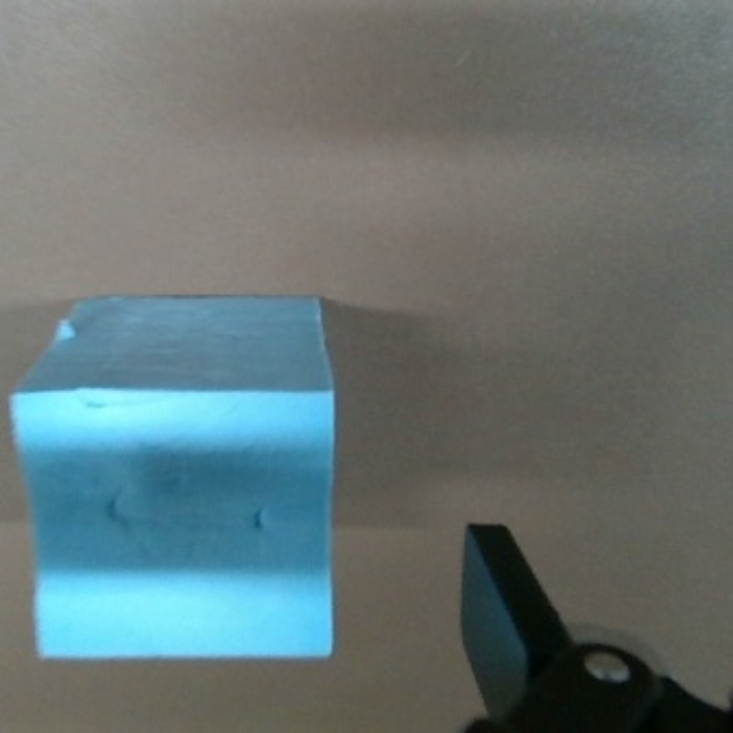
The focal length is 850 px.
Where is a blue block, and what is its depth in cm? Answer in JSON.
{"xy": [171, 419], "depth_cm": 15.7}
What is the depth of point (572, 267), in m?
0.21
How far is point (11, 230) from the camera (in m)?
0.21
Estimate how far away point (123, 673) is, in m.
0.24
